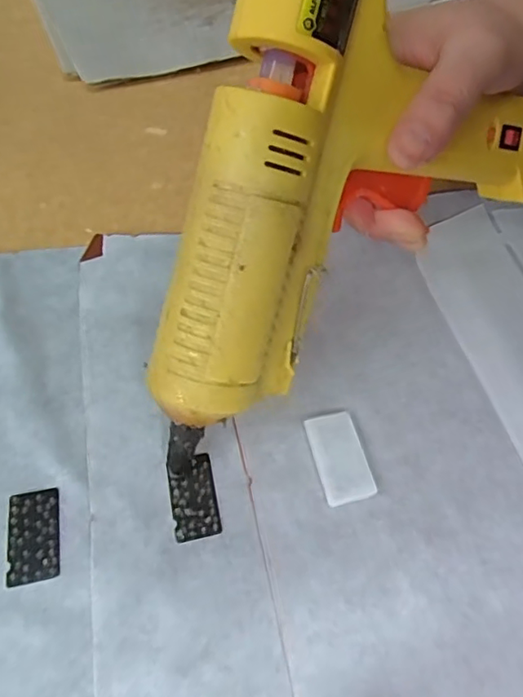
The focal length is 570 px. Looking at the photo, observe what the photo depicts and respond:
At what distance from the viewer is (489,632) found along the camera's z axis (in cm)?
19.7

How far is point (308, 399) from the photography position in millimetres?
236

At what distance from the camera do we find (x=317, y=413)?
23.3cm

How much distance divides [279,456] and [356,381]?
0.046 meters

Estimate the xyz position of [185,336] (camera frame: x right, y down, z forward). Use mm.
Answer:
(-24, -5, 186)

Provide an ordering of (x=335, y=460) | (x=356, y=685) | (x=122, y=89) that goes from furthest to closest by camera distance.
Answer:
(x=122, y=89)
(x=335, y=460)
(x=356, y=685)

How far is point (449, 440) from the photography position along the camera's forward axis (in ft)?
0.749

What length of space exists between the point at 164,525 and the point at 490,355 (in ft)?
0.487

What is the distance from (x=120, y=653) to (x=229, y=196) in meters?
0.143

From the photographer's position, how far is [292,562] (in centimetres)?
20.6

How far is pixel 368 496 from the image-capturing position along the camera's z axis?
0.706ft

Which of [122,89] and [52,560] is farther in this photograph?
[122,89]

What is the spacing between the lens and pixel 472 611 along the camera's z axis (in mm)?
200

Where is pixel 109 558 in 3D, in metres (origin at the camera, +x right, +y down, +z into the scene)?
(-0.050, 0.067, 0.203)

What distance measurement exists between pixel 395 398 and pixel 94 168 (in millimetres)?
199

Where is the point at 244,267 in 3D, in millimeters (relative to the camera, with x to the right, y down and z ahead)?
(-5, -26, 177)

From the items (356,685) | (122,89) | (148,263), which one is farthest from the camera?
(122,89)

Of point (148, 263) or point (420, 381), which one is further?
point (148, 263)

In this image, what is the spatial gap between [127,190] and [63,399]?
12.3 centimetres

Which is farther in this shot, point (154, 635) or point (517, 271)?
point (517, 271)

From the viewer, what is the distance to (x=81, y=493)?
0.698ft

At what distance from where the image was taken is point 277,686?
0.622 feet

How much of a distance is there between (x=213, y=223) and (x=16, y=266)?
0.126 m
